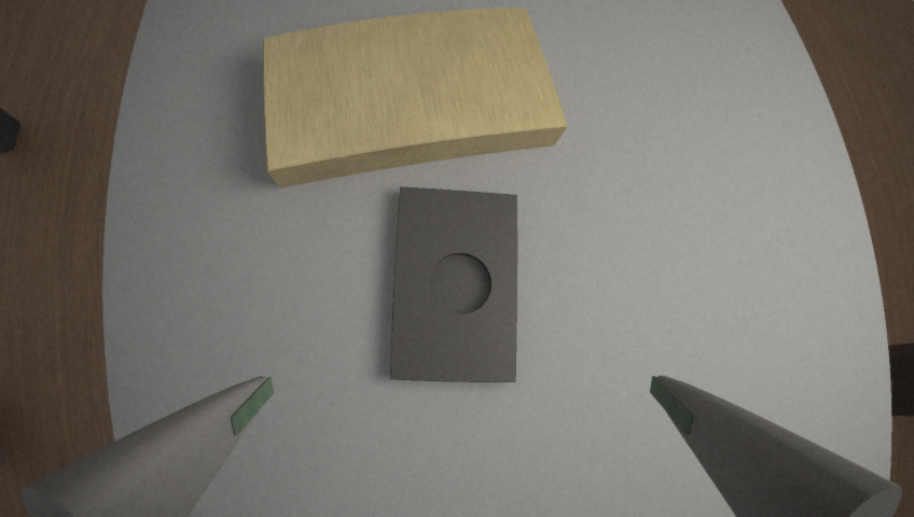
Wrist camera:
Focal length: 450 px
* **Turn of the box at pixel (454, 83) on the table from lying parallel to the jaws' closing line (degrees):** 12
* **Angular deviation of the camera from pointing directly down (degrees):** 13
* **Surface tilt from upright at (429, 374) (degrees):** 89
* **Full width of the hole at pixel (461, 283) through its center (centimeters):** 4
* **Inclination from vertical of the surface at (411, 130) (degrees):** 90
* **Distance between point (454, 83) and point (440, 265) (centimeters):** 11
